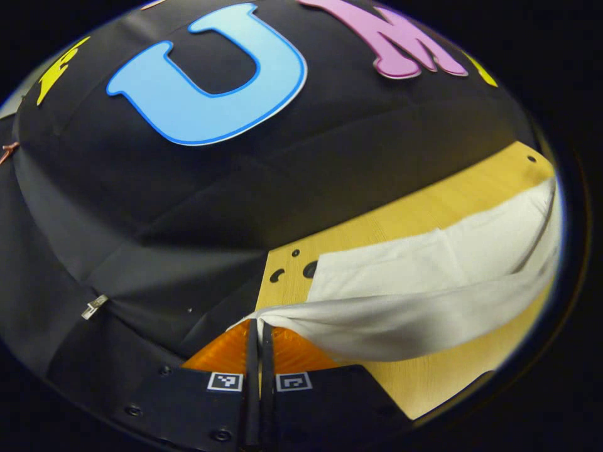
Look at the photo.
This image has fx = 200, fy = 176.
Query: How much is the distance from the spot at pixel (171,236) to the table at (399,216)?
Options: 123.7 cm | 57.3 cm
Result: 57.3 cm
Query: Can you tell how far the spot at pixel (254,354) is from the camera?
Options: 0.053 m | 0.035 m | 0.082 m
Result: 0.082 m
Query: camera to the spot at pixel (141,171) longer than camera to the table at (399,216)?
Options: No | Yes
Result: No
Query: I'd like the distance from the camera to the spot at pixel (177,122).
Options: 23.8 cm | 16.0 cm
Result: 23.8 cm
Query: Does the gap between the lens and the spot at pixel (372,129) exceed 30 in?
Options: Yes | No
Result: No
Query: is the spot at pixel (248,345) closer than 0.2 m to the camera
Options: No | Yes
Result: Yes
